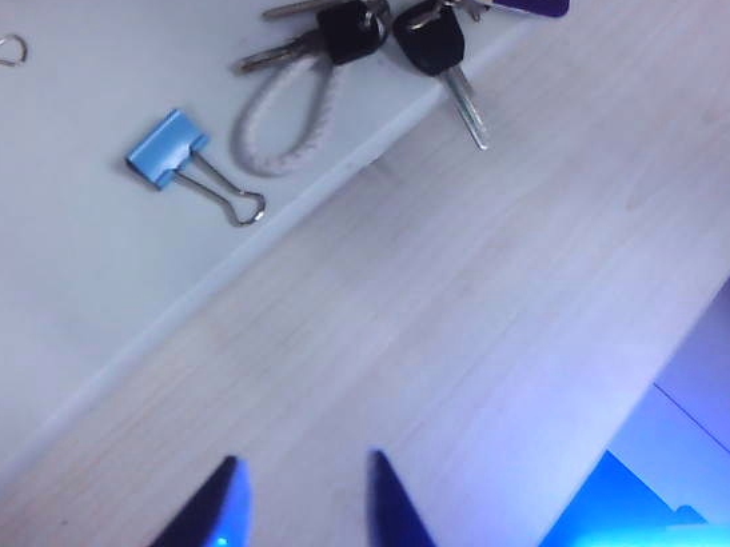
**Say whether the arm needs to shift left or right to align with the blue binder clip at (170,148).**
Left

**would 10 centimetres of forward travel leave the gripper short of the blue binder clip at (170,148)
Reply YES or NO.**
YES

